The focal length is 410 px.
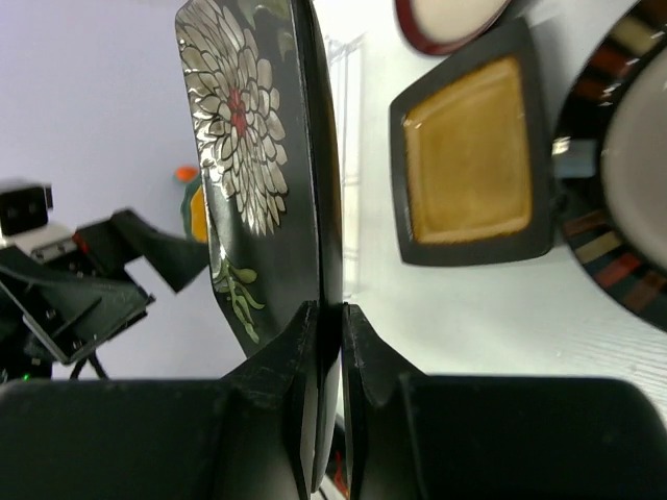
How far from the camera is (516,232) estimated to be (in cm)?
34.0

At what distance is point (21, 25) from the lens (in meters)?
0.687

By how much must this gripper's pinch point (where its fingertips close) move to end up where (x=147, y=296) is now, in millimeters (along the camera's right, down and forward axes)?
(-130, 13, 142)

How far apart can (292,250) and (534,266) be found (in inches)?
10.19

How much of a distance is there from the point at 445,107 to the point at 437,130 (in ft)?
0.082

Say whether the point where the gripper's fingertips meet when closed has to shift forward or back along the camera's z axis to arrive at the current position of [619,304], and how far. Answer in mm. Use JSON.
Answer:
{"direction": "forward", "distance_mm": 112}

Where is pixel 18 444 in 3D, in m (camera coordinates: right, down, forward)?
(-0.024, 0.015, 0.031)

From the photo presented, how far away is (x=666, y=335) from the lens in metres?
0.261

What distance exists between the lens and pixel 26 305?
0.962ft

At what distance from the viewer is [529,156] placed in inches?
12.70

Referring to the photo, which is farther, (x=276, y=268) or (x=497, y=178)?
(x=497, y=178)

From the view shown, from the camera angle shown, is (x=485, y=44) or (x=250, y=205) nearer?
(x=250, y=205)

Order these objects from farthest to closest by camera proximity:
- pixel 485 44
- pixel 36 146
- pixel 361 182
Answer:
pixel 36 146
pixel 361 182
pixel 485 44

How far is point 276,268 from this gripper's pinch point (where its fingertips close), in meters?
0.041

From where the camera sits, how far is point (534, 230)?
0.321 metres

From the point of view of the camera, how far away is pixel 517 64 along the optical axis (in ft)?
1.077

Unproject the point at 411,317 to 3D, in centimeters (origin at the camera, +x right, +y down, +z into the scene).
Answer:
(9.8, 8.3, 49.7)

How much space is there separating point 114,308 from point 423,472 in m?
0.306

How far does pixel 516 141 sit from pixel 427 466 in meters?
0.361

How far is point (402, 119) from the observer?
46.3 centimetres

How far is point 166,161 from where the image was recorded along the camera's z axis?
2.647 feet

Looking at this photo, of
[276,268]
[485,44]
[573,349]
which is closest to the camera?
[276,268]

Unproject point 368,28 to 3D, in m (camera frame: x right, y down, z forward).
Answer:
(0.052, -0.298, 0.553)

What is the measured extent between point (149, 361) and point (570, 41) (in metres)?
0.840

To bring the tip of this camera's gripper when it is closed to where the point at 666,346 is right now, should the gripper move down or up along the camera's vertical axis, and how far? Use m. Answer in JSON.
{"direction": "down", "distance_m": 0.042}

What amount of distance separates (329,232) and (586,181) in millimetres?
244
